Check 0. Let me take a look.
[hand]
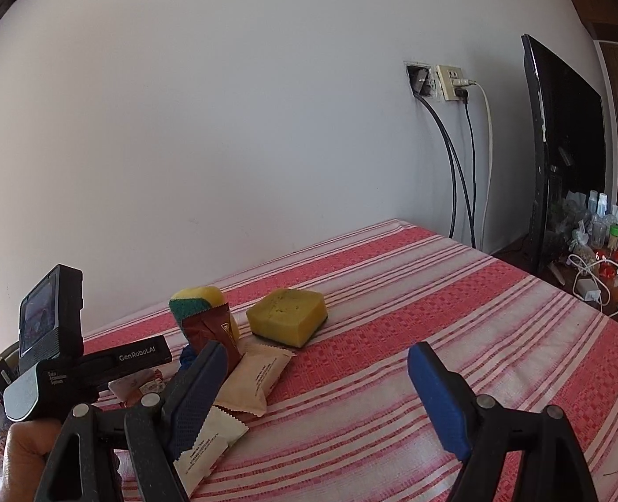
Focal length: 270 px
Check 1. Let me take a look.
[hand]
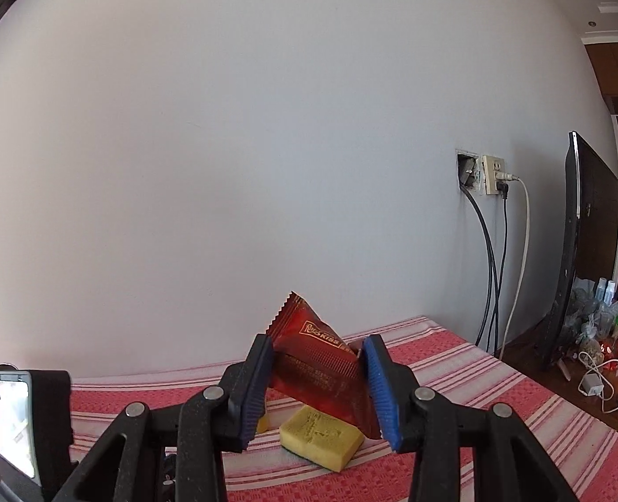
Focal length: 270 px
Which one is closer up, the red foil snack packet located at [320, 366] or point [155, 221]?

The red foil snack packet located at [320, 366].

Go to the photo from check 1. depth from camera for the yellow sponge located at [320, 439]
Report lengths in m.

0.190 meters.

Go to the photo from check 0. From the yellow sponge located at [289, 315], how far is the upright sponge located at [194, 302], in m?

0.091 meters.

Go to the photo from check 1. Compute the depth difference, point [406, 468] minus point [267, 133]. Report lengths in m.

-0.181 meters.

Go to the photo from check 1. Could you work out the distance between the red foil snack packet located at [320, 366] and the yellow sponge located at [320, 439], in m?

0.140 meters.

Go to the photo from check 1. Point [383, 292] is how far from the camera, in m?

0.444 meters.

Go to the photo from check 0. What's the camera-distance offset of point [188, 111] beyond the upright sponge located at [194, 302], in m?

0.107 meters.

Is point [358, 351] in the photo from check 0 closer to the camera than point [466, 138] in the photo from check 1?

Yes.

